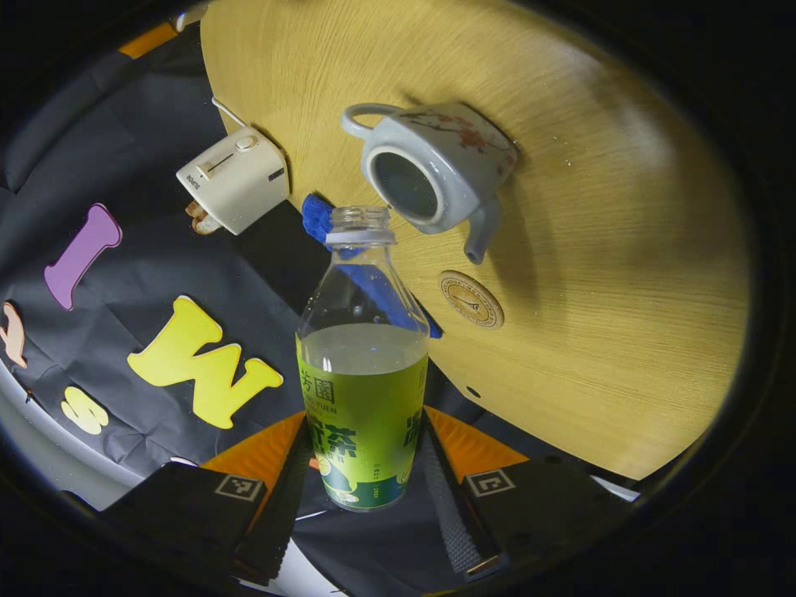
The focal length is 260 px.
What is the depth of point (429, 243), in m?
0.28
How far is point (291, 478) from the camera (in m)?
0.08
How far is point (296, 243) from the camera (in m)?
0.57
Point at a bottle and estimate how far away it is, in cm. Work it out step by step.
Location: (362, 328)
Edges: (297, 355), (426, 362)
Apparent span = √((426 − 297)² + (362 − 355)²) = 129 px
Physical span ≈ 4.9 cm
Distance from the camera = focal length × physical span / apparent span = 260 × 4.9 / 129 = 9.9 cm
